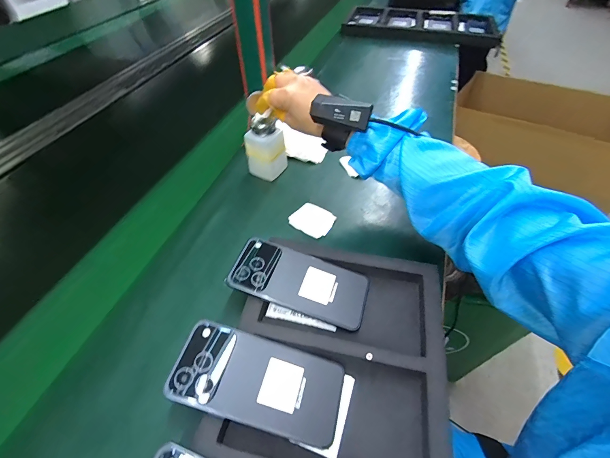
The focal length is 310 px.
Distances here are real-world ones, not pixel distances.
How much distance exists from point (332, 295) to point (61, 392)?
0.30 meters

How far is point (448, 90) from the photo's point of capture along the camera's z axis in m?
0.74

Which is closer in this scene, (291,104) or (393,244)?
(291,104)

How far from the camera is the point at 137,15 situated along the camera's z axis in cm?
166.9

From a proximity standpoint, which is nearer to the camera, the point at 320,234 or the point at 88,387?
the point at 88,387

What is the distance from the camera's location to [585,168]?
0.98 meters

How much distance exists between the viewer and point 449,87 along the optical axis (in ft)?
2.45

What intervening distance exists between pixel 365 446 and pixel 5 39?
7.212ft

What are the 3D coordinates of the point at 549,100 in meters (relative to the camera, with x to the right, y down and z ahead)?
(0.871, -0.459, 1.123)

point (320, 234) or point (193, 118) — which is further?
point (193, 118)

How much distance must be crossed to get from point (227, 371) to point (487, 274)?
0.886 feet

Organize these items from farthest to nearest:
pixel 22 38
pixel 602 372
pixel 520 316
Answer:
pixel 22 38 > pixel 520 316 > pixel 602 372

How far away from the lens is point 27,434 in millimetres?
291

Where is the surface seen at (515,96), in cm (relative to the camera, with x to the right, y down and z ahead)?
(76.8, -48.3, 115.0)

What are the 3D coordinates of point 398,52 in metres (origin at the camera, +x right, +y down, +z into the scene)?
(0.301, -0.565, 1.011)

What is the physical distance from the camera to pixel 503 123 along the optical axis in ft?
3.44

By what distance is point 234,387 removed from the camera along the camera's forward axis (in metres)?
0.30

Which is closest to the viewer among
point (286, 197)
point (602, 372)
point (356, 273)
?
point (602, 372)

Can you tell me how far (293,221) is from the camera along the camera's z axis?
476 millimetres

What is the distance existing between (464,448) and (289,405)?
323 millimetres

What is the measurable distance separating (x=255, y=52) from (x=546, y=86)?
3.782ft

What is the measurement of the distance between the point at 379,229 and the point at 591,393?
30.8cm

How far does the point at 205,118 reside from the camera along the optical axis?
1.19 m
